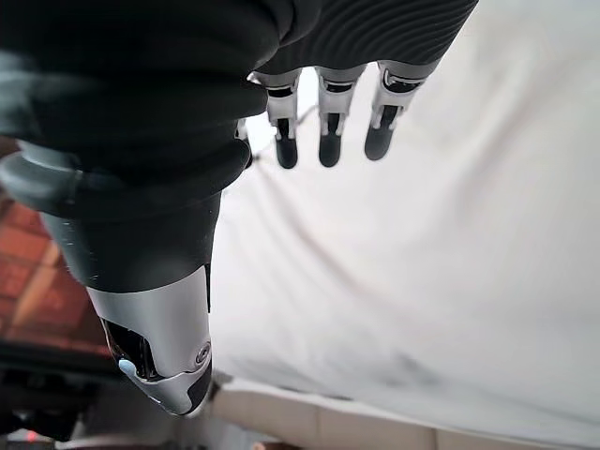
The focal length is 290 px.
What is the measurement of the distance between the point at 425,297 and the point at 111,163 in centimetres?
25.2

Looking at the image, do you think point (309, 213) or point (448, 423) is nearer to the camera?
point (448, 423)

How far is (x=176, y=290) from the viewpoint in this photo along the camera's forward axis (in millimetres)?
72

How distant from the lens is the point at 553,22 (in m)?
0.239

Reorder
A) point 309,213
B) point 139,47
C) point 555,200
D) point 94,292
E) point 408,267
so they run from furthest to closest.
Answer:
point 309,213, point 408,267, point 555,200, point 94,292, point 139,47

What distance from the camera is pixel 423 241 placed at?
255 mm

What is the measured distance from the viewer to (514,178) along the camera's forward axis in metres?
0.218

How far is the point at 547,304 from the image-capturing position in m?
0.195

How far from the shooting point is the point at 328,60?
93mm

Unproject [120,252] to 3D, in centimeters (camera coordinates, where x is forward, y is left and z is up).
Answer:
(6.0, 3.4, -0.3)

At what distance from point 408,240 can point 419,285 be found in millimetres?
41

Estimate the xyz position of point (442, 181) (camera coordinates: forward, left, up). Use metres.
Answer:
(0.258, -0.134, 0.050)

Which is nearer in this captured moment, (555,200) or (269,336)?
(555,200)

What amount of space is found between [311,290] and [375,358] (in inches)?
3.89

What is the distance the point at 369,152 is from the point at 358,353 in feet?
0.701

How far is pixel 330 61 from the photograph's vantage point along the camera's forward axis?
0.093 meters

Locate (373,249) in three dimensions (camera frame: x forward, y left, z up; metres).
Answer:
(0.295, -0.086, -0.011)

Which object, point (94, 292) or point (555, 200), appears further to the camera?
point (555, 200)

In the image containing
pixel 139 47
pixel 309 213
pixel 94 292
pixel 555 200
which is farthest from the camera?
pixel 309 213

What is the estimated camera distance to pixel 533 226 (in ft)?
0.660

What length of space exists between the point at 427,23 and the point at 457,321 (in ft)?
0.714

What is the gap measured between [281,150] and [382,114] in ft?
0.192

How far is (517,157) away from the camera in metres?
0.223
